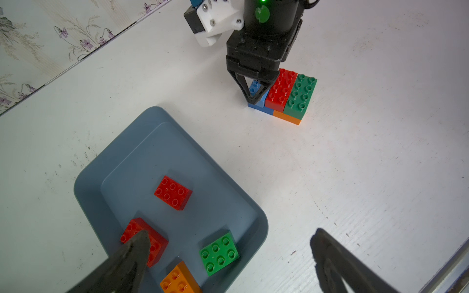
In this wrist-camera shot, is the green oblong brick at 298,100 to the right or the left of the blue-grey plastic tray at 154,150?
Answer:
right
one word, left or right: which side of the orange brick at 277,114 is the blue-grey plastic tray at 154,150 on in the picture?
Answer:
left
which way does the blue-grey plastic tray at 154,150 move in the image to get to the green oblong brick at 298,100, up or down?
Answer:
up
